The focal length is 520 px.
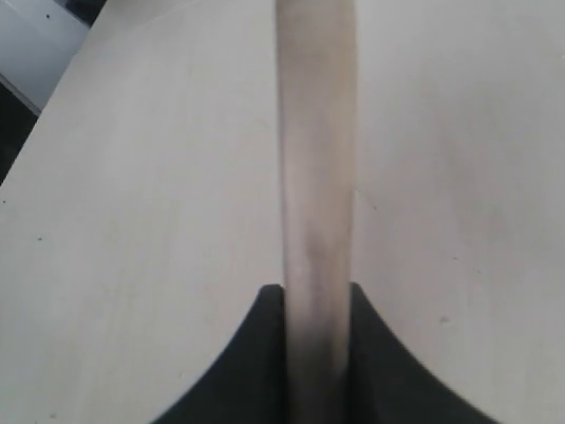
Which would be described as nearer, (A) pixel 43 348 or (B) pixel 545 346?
(B) pixel 545 346

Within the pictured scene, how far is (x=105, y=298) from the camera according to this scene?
1.151 ft

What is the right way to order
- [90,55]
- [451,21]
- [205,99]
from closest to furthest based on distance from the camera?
[451,21], [205,99], [90,55]

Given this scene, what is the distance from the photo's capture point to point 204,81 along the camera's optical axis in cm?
47.8

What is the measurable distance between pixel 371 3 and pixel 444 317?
29.5cm

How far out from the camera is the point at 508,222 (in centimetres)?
24.6

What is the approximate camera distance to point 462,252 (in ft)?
0.82

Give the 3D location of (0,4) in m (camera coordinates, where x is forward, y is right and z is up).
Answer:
(1.204, -0.646, 0.476)

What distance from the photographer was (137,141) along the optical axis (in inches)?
18.34

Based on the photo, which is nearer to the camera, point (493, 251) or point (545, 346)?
point (545, 346)

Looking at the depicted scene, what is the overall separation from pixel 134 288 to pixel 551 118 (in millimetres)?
267

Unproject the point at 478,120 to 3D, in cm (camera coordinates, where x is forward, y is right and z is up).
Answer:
(29.3, 11.3, 5.3)

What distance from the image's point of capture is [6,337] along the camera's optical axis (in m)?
0.37

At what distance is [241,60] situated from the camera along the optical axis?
47.1cm

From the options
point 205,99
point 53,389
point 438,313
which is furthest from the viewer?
point 205,99

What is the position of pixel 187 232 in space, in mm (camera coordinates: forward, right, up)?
(354, -64, -13)

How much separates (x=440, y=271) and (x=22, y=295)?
0.31m

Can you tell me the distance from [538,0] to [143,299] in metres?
0.32

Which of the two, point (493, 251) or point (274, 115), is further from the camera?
point (274, 115)

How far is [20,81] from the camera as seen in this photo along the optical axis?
1353mm

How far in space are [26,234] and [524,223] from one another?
1.275 ft

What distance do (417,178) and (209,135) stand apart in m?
0.19

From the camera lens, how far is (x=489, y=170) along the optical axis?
0.882 ft
